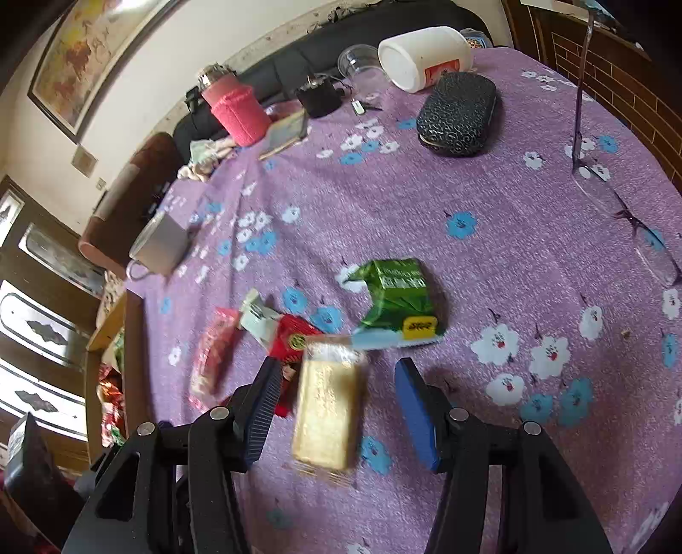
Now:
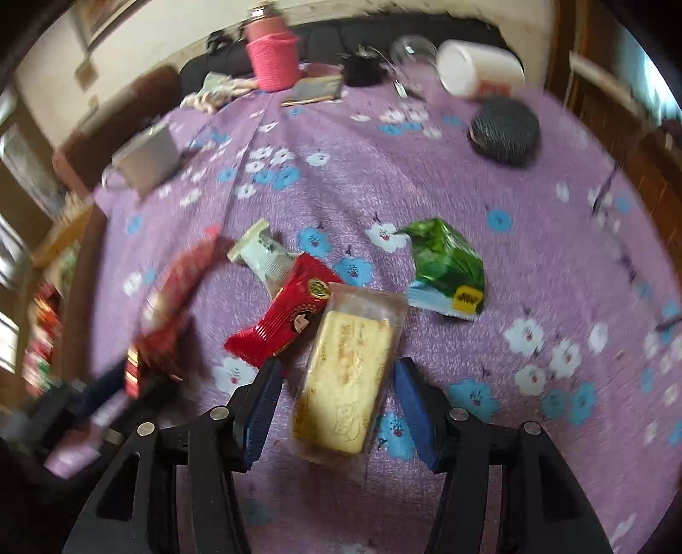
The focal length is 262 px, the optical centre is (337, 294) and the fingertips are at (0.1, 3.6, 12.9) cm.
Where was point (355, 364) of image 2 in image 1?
[330, 400]
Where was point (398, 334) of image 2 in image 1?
[361, 370]
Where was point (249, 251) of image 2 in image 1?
[246, 320]
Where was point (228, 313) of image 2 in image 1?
[245, 370]
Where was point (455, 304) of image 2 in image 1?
[407, 335]
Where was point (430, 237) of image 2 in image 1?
[372, 279]
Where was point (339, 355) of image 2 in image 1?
[317, 395]
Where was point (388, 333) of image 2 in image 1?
[352, 371]
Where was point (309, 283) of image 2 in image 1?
[290, 339]
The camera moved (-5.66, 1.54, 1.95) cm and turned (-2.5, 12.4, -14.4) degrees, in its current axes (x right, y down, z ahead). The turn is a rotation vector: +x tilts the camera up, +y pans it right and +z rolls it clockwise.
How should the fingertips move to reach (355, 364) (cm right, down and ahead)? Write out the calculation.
In image 1: (330, 400)
Lens distortion: small
Corrected for the turn = (330, 400) rotated by (2.5, -12.4, 14.4) degrees = (247, 379)
Disparity in x = 247 - 355 = -108 px
Pixels from centre = 247 - 337 = -90 px
Depth = (focal length * move right - pixels from centre * move ahead) / disparity = (262 * (-5.66) - (-90) * 1.95) / (-108) = (-1482.92 - (-175.5)) / (-108) = -1307.42 / (-108) = 12.1 cm
Right of the camera = (x - centre x) * depth / focal length = (355 - 337) * 12.1 / 262 = 0.8 cm
Down from the camera = (y - centre y) * depth / focal length = (364 - 294) * 12.1 / 262 = 3.2 cm
Offset = (right, down, depth) - fingertips = (0.8, 3.2, 12.1) - (0.1, 3.6, 12.9) = (0.7, -0.4, -0.8) cm
Would the fingertips close on that exact spot? yes
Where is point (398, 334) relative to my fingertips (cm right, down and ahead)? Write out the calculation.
In image 1: (361, 370)
Lens distortion: small
Corrected for the turn = (361, 370) rotated by (2.5, -12.4, 14.4) degrees = (286, 355)
Disparity in x = 286 - 398 = -112 px
Pixels from centre = 286 - 337 = -51 px
Depth = (focal length * move right - pixels from centre * move ahead) / disparity = (262 * (-5.66) - (-51) * 1.95) / (-112) = (-1482.92 - (-99.45)) / (-112) = -1383.47 / (-112) = 12.4 cm
Right of the camera ~ 3.0 cm
Down from the camera ~ 2.0 cm
Offset = (right, down, depth) - fingertips = (3.0, 2.0, 12.4) - (0.1, 3.6, 12.9) = (2.9, -1.6, -0.5) cm
Would the fingertips close on that exact spot? maybe
